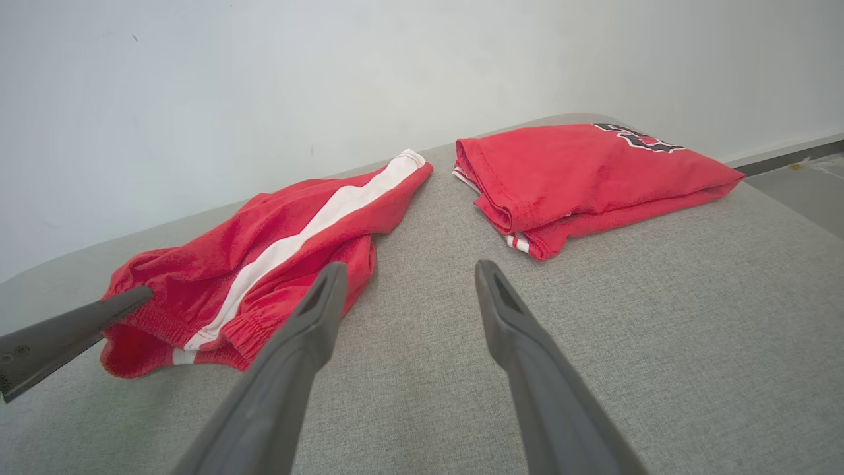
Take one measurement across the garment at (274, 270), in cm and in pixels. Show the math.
True size ≈ 27.6 cm
Edge pixels: (101, 357), (408, 204)
Size in pixels = √((408 − 101)² + (357 − 204)²) = 343 px
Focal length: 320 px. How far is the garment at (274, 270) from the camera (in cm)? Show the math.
Depth = focal length × true size ÷ size in pixels = 320 × 27.6 ÷ 343 = 25.7 cm
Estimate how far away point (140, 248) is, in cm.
40.8
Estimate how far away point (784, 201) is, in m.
0.665
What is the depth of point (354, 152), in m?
0.622
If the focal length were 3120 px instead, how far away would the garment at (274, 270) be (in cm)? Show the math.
Depth = focal length × true size ÷ size in pixels = 3120 × 27.6 ÷ 343 = 251.1 cm
